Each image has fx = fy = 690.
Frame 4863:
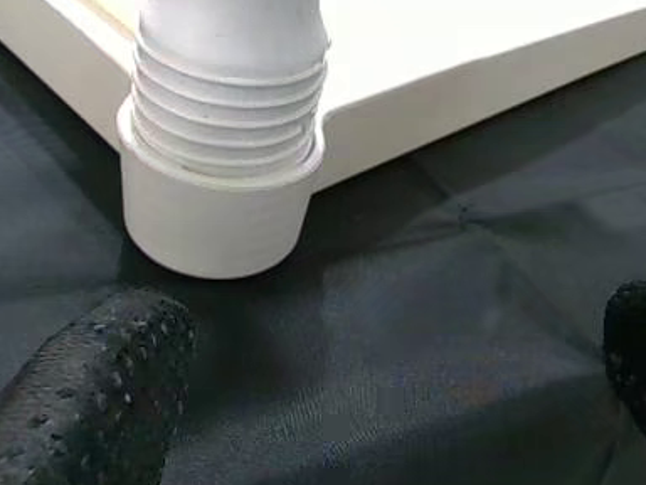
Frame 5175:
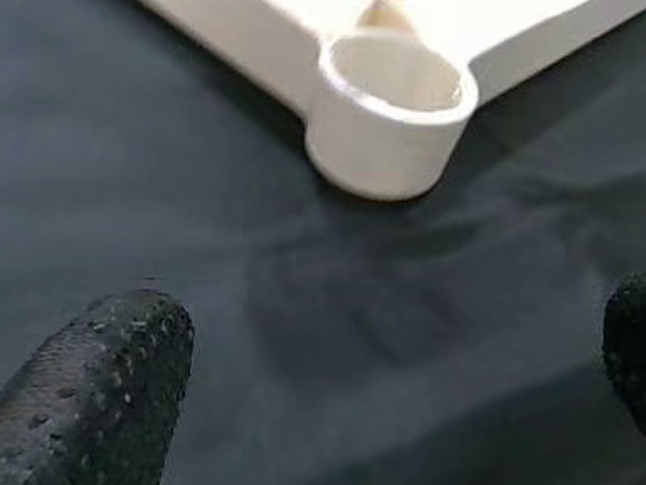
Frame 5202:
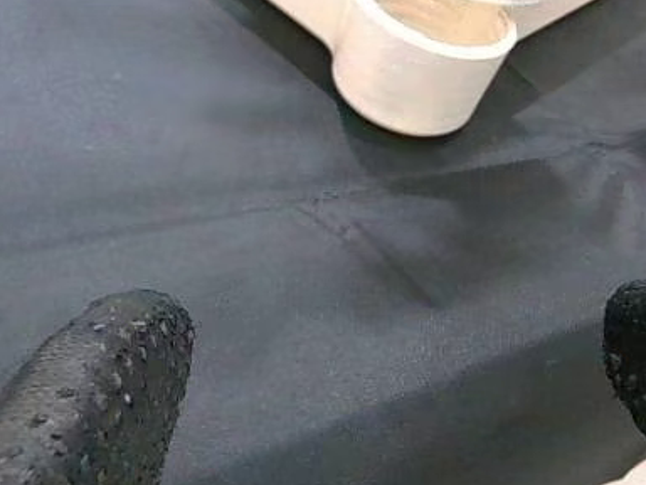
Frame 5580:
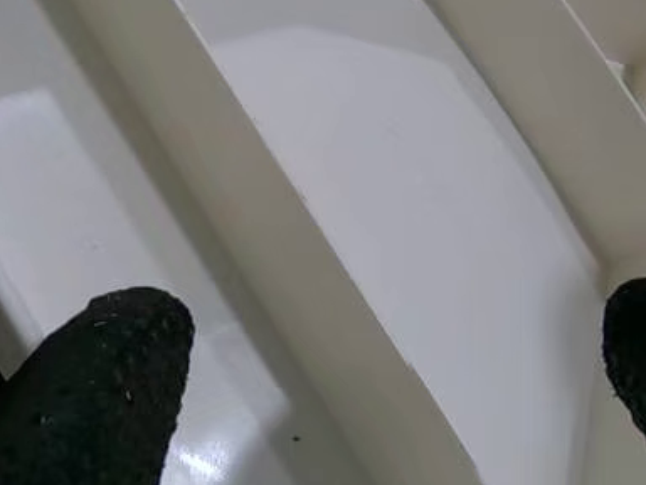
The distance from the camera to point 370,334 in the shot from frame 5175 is 7 inches.
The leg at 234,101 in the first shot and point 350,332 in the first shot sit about 3 inches from each other.
